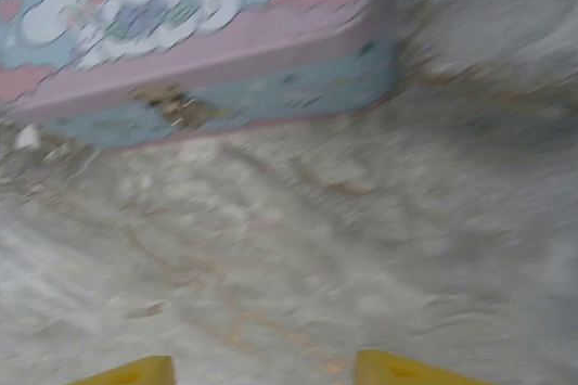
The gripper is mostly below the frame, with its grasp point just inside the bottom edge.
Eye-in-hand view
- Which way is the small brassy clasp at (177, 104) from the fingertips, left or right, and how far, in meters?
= left: 0.036
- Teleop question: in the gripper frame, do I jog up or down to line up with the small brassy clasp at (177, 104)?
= up
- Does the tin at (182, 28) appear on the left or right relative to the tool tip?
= left
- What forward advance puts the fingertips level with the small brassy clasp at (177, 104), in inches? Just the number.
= 4.3
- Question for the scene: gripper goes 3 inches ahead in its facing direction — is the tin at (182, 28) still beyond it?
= Yes
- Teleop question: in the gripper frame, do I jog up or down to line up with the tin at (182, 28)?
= up
